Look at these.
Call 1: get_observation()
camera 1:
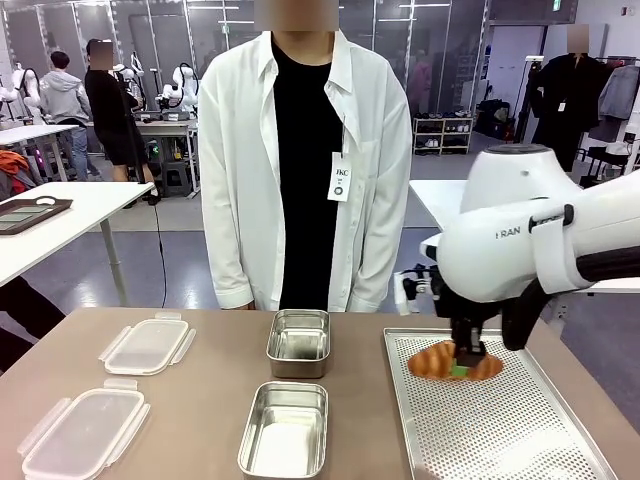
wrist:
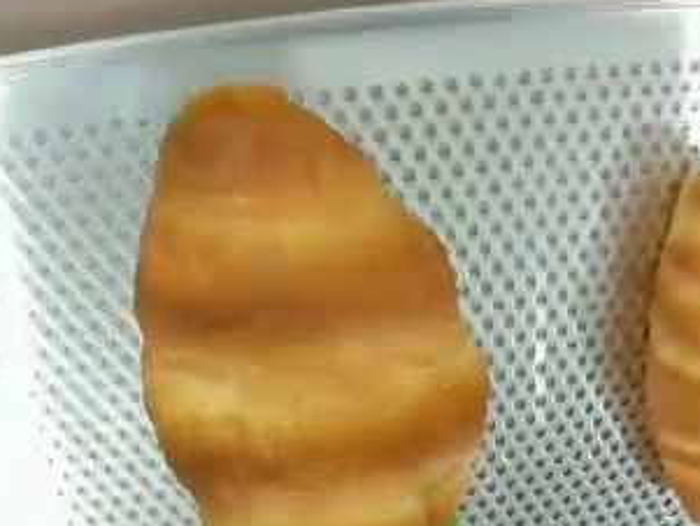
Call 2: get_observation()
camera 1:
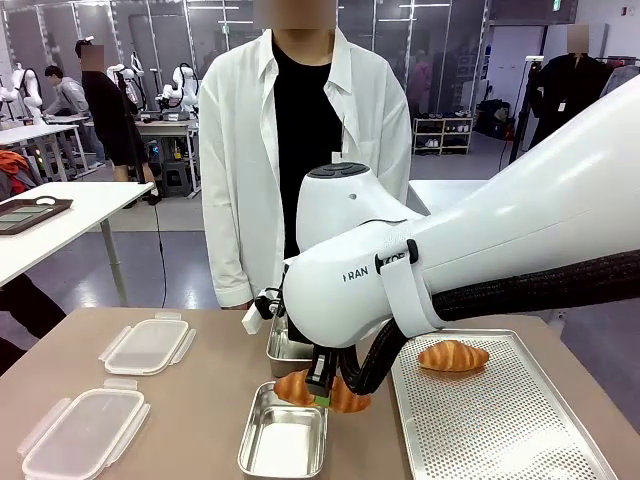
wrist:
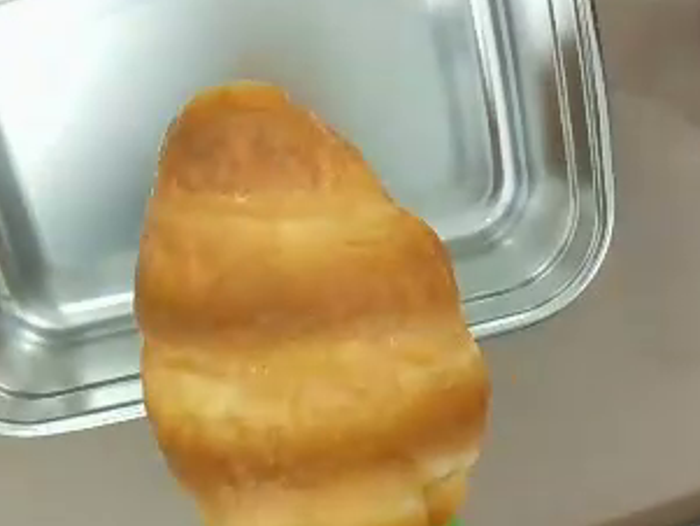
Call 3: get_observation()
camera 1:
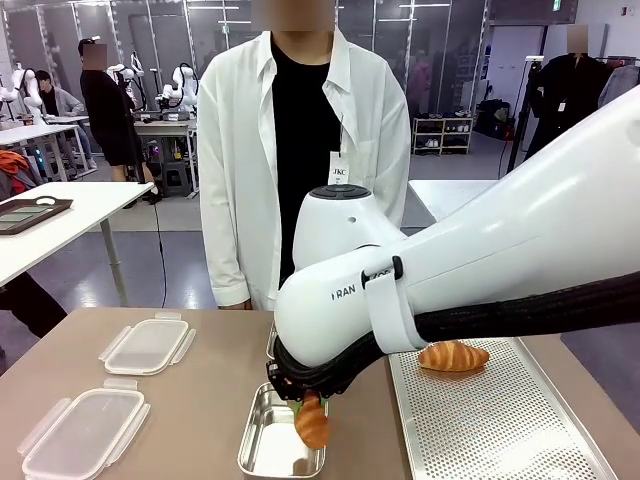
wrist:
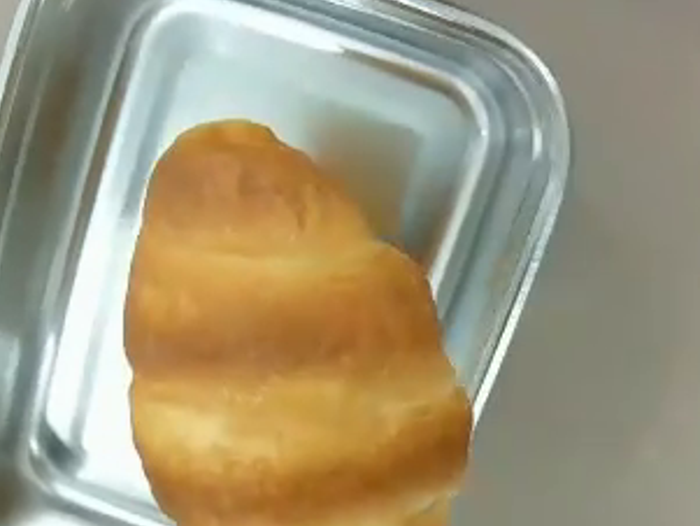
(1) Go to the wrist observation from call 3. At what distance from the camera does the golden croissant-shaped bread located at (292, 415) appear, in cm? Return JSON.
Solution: {"value_cm": 10.2}
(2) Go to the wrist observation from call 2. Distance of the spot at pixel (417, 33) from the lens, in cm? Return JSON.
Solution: {"value_cm": 24.2}
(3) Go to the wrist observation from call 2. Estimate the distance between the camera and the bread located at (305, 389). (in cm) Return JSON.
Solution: {"value_cm": 10.4}
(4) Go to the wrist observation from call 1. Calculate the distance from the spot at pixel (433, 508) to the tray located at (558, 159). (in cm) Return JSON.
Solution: {"value_cm": 19.0}
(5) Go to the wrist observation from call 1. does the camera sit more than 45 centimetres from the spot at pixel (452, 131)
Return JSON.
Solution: {"value": false}
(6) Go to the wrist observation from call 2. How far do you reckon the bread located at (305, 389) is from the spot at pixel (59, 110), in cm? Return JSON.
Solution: {"value_cm": 16.5}
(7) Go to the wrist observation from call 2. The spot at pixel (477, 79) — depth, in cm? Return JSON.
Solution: {"value_cm": 24.8}
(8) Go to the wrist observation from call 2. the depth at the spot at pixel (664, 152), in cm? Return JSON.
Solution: {"value_cm": 26.8}
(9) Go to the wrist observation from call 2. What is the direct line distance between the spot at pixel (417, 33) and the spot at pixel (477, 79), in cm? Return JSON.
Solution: {"value_cm": 2.3}
